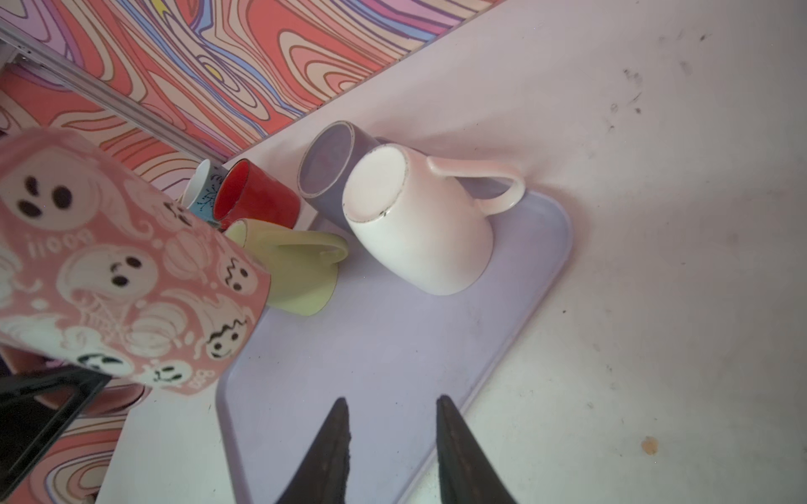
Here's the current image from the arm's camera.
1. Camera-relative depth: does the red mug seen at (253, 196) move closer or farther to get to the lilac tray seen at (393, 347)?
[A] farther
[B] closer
B
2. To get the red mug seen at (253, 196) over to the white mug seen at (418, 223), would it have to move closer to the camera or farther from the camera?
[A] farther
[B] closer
B
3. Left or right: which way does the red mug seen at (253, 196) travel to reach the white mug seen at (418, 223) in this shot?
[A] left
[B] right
B
